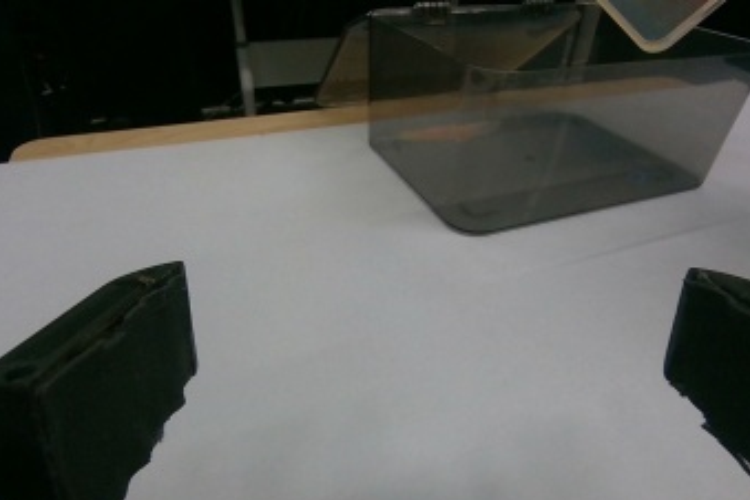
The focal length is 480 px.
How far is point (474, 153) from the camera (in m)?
0.267
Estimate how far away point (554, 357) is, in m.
0.221
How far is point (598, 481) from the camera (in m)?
0.174
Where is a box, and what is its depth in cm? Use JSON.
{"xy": [538, 125], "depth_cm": 26.5}
